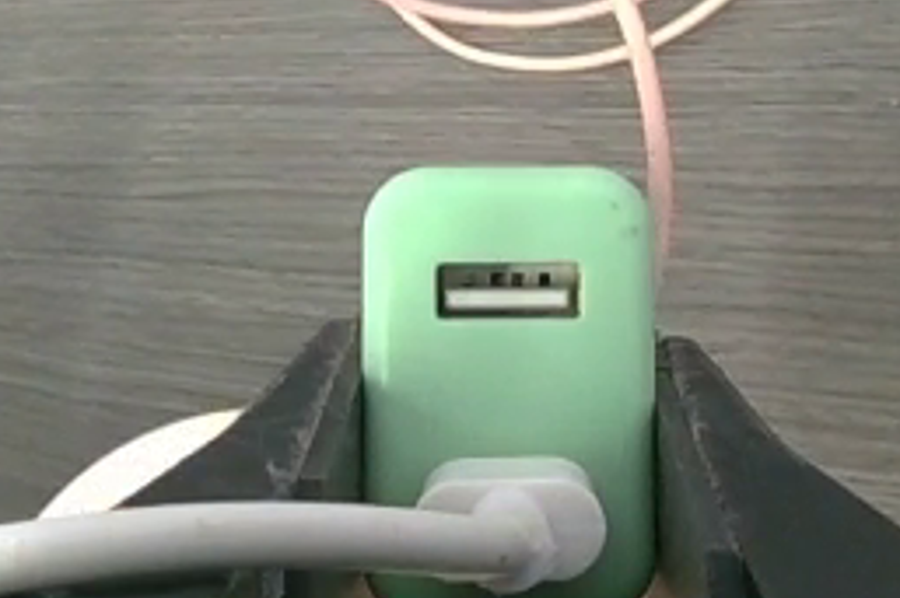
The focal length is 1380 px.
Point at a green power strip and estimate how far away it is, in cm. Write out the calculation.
Location: (509, 274)
Opposite edges: (365, 395), (653, 395)
Span in pixels = 653 − 365 = 288 px
True span ≈ 2.5 cm
Depth = focal length × true span ÷ span in pixels = 1380 × 2.5 ÷ 288 = 12.0 cm
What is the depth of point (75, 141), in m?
0.36
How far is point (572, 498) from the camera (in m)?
0.12
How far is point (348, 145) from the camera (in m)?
0.32
